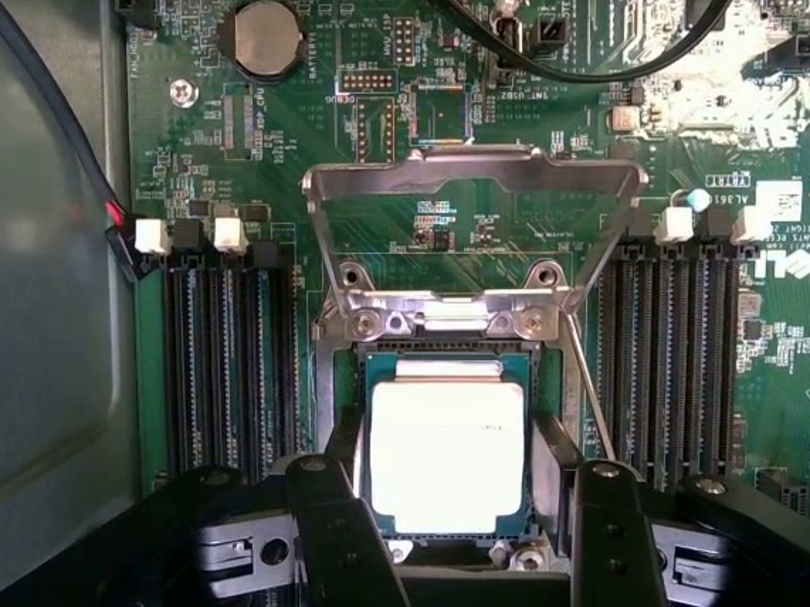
What's the grasp width for the small white sticker seen at x=779, y=196? Reply in plain English.
Answer: 1.3 centimeters or so.
How far from the camera would you say the small white sticker seen at x=779, y=196 is? Reply in plain English.
Answer: Approximately 15.8 centimeters.
